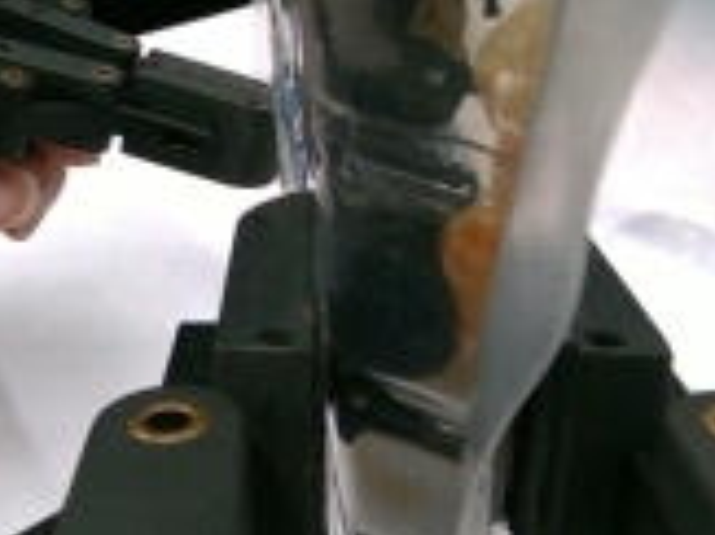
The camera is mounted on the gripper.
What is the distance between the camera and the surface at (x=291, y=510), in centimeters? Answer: Approximately 8.2 cm.
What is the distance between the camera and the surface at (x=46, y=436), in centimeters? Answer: Approximately 27.5 cm.
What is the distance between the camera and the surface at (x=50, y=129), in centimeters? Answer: Approximately 20.5 cm.
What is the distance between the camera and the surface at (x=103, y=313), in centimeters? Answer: Approximately 32.1 cm.
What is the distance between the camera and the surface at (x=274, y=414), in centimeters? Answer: Approximately 8.0 cm.
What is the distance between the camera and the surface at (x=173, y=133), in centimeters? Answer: Approximately 22.6 cm.
